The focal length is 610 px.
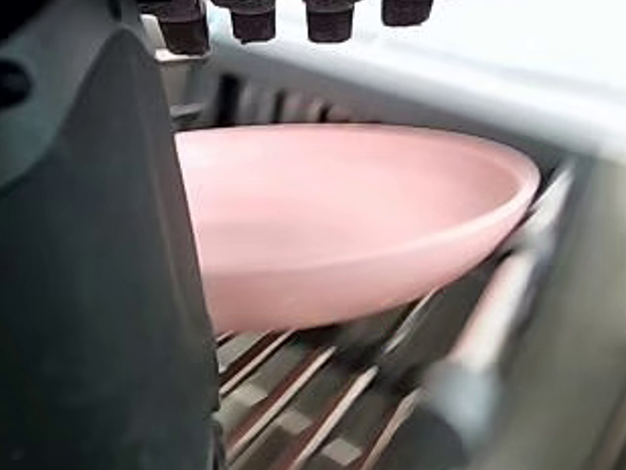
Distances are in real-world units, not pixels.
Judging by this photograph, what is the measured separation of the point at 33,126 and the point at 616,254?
0.288m

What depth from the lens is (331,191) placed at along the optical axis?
11.39 inches

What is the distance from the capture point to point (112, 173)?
0.055 m

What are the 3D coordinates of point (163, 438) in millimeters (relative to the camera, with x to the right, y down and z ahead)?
(-16, 21, 67)

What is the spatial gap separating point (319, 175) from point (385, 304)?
13.8cm

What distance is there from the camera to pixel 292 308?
166 millimetres

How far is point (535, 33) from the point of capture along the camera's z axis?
0.401 meters

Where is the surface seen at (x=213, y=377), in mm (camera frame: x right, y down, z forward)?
(-12, 17, 79)

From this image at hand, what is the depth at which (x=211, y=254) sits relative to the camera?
9.42 inches

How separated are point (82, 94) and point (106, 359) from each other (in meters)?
0.025

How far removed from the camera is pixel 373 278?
0.162 meters

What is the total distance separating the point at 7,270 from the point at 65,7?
0.074 feet

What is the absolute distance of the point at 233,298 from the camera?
158 mm

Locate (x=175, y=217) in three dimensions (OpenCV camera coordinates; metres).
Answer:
(-0.015, -0.002, 0.066)

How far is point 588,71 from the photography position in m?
0.395

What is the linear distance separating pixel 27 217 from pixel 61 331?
0.011 m

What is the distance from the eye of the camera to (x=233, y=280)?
156mm

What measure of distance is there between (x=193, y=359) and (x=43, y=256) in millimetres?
24
